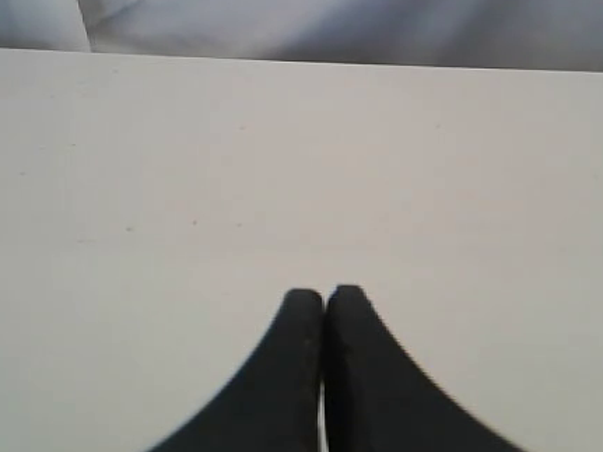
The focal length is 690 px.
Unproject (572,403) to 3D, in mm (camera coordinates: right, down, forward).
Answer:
(132, 86, 341)

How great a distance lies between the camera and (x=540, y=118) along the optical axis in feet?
1.879

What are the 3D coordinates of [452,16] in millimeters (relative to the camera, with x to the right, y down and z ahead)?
(174, -241, 776)

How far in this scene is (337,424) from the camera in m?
0.097

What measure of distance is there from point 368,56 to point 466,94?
229 mm

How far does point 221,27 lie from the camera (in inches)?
31.97

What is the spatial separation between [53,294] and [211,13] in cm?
49.5

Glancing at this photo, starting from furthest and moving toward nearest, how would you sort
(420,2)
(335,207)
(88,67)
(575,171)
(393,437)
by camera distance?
(420,2) > (88,67) > (575,171) > (335,207) > (393,437)

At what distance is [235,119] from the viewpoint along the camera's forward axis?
57.5cm

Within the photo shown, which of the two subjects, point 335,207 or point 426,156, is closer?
point 335,207

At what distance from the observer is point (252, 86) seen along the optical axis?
0.627 m

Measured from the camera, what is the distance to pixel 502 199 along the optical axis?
0.477m

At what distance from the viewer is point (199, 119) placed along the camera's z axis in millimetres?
575

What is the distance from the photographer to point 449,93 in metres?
0.613

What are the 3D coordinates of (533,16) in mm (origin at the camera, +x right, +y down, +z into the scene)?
(265, -239, 768)

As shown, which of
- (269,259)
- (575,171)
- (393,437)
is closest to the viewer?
(393,437)

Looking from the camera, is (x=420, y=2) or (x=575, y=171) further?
(x=420, y=2)

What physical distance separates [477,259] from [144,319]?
0.202m

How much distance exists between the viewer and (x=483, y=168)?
0.511 meters

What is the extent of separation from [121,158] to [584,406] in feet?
1.176

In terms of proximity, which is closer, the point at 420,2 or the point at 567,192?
the point at 567,192

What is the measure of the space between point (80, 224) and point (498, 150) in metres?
0.313

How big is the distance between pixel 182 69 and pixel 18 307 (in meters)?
0.328
